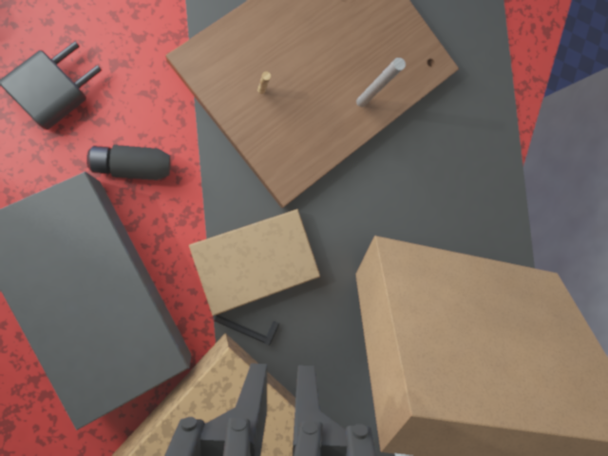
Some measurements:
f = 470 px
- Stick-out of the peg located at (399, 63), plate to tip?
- 65 mm
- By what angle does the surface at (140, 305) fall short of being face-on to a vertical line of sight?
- 0 deg
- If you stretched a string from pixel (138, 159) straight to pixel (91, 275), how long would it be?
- 73 mm
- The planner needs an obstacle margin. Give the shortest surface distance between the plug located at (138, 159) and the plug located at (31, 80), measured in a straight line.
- 26 mm
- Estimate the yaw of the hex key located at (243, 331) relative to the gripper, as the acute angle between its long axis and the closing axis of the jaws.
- 23 deg
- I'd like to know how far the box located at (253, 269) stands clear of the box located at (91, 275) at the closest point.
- 23 mm
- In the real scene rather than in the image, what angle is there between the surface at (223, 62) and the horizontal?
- 0 deg
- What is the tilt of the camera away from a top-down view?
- 12 deg
